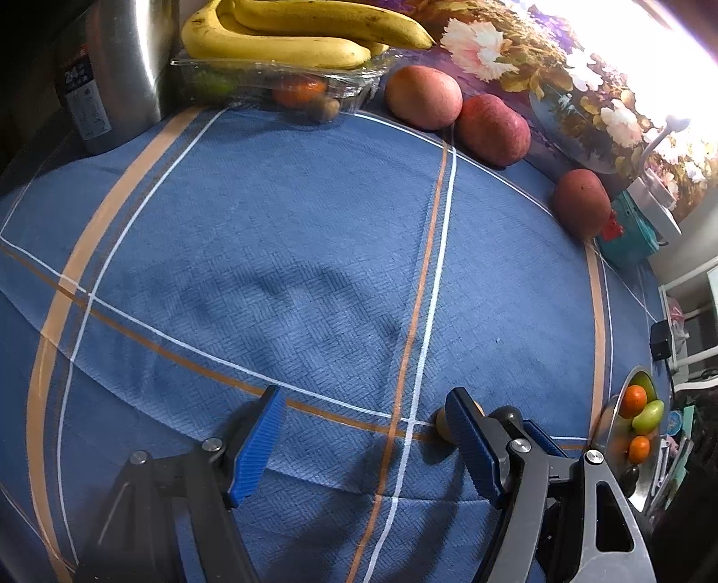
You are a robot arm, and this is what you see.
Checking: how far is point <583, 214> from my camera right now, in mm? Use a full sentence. Looking through the camera, point <583, 214> is about 204 millimetres away.
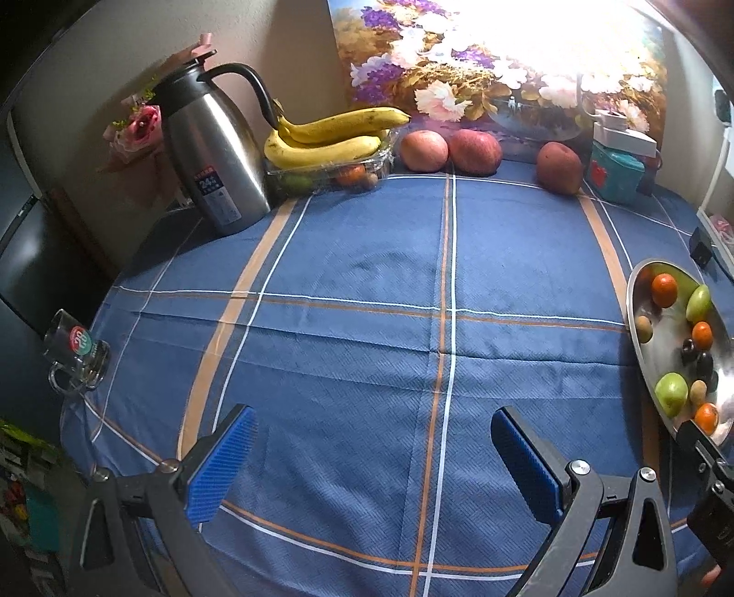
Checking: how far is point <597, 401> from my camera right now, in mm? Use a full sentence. Looking through the camera, point <597, 401> is about 174 millimetres away.
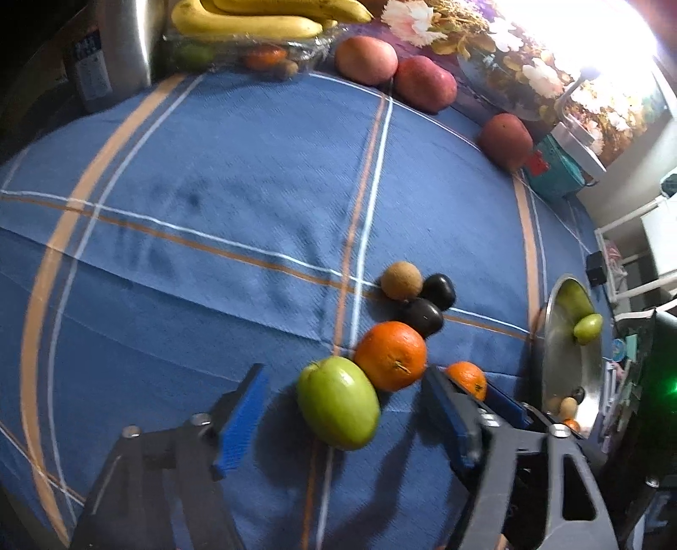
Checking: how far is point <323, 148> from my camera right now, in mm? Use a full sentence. Looking through the camera, point <323, 148> is about 182 millimetres away.
